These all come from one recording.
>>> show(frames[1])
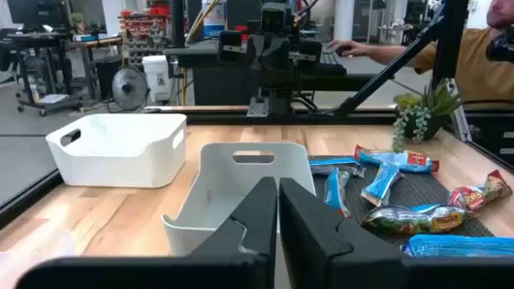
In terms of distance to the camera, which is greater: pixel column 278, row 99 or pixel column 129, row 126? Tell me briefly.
It would be pixel column 278, row 99.

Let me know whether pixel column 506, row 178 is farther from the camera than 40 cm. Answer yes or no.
Yes

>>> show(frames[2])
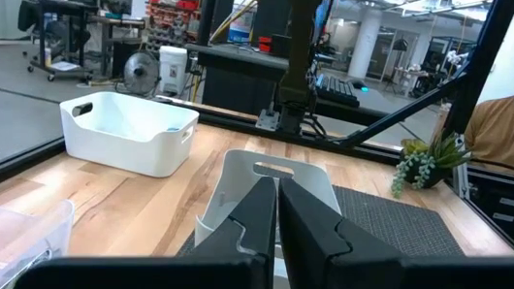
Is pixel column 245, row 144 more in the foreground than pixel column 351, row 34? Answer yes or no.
Yes

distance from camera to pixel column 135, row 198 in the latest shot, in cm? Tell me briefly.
About 45.0 cm.

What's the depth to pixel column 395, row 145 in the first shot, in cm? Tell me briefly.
Looks like 74.4 cm.

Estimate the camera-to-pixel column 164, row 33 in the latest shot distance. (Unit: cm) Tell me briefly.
363.0 cm.

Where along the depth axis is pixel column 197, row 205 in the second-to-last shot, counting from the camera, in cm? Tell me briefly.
Around 48.3 cm.

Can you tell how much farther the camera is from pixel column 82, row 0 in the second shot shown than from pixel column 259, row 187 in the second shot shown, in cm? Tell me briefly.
About 332.3 cm.

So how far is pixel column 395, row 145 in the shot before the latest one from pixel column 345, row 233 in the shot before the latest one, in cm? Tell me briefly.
Straight line: 74.2 cm.

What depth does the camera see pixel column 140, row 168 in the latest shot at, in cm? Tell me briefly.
That's 50.5 cm.

